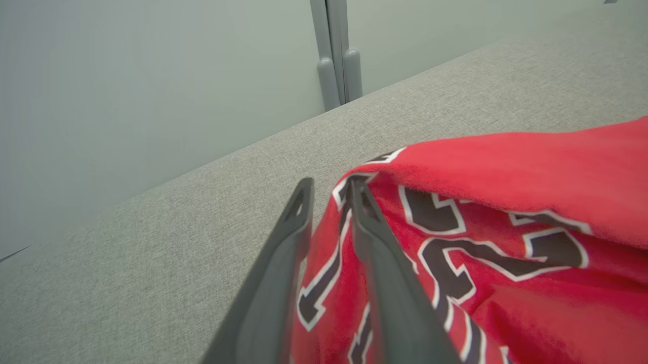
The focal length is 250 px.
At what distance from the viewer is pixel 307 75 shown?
569mm

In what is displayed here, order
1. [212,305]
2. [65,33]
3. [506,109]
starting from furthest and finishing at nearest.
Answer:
[65,33] > [506,109] > [212,305]

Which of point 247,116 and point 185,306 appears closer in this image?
point 185,306

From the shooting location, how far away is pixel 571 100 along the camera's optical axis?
23.6cm

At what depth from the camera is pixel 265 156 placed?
0.248 metres

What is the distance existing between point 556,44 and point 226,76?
54.1 cm

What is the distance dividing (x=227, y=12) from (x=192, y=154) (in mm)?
332

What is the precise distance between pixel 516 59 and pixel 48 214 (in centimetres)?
95.8

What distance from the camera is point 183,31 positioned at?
411 mm

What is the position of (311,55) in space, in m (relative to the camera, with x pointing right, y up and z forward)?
(-0.026, 0.259, 0.540)

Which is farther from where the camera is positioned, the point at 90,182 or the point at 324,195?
the point at 90,182

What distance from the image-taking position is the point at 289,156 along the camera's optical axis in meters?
0.242

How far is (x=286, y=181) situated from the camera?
0.220m

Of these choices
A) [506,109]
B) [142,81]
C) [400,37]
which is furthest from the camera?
[400,37]

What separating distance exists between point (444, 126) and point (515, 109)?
0.075 meters

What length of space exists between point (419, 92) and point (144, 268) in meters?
0.314

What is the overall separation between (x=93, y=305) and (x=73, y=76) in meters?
0.421

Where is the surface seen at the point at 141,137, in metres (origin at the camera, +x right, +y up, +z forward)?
(-0.388, 0.077, 0.518)

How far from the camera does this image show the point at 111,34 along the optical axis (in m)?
0.373

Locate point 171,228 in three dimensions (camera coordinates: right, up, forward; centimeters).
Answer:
(-12.8, -4.6, 20.5)

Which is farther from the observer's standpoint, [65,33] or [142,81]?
[142,81]

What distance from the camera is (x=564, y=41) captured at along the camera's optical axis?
0.317 metres

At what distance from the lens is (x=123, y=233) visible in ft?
0.687
